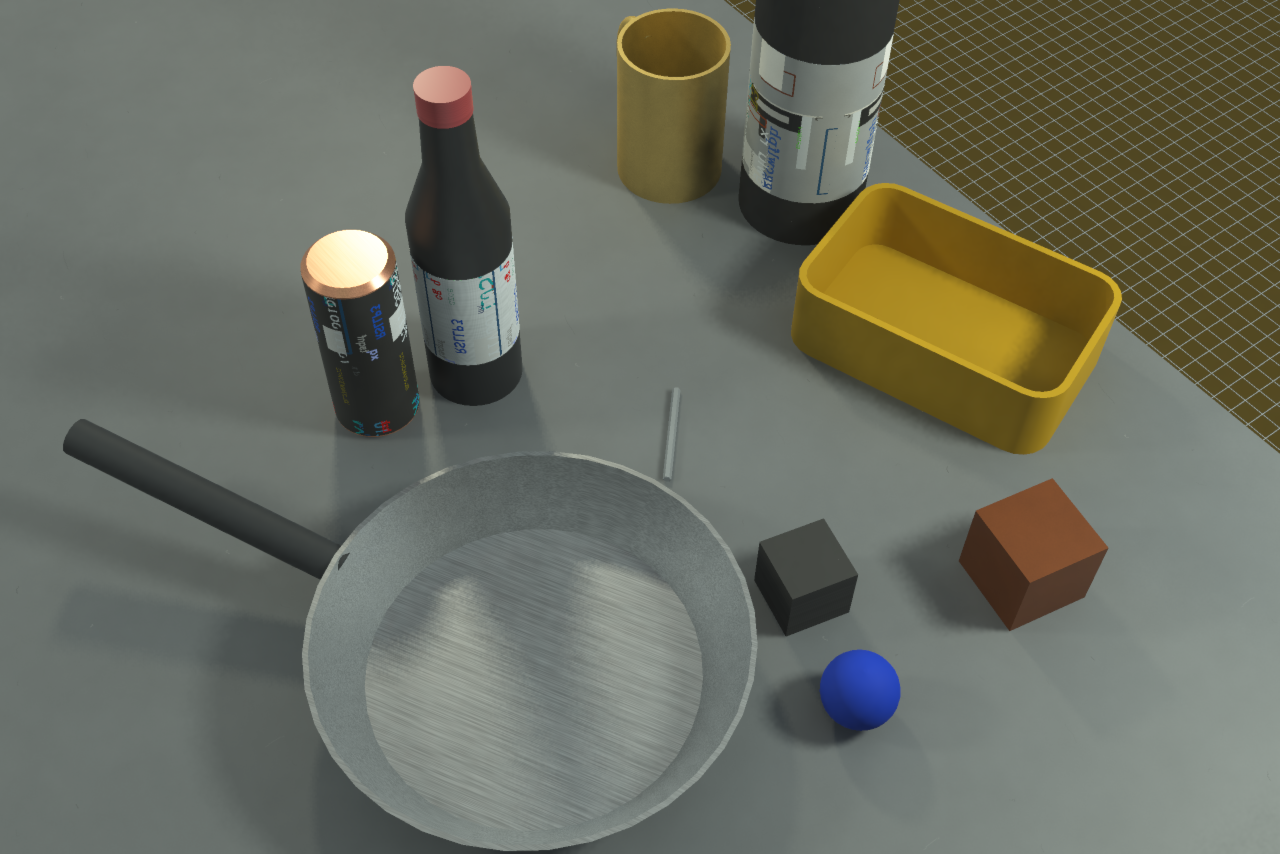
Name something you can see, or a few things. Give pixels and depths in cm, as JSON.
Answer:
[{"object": "bottle", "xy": [461, 250], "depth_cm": 81.7}, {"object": "can", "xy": [361, 331], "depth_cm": 82.9}]

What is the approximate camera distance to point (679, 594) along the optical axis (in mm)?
836

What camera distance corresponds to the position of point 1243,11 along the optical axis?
7.982 ft

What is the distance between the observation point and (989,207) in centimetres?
213.9

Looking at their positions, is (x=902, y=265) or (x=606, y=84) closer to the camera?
(x=902, y=265)

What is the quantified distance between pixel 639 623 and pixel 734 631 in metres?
0.062

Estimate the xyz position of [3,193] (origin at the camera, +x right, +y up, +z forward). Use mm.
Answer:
(-452, 166, 1039)

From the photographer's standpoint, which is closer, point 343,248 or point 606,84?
point 343,248

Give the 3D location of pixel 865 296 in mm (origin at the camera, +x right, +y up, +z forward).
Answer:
(152, 88, 984)

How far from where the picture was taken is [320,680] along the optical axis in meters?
0.765

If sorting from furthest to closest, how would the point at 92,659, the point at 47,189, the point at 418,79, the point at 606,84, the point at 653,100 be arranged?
1. the point at 606,84
2. the point at 47,189
3. the point at 653,100
4. the point at 92,659
5. the point at 418,79

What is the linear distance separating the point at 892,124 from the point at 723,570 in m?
1.577

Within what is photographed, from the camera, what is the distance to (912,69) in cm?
233.0

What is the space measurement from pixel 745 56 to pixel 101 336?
0.525 meters

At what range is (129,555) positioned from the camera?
33.66 inches

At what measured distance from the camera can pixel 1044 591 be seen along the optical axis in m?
0.809

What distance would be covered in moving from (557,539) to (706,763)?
184 mm

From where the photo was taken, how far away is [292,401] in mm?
927
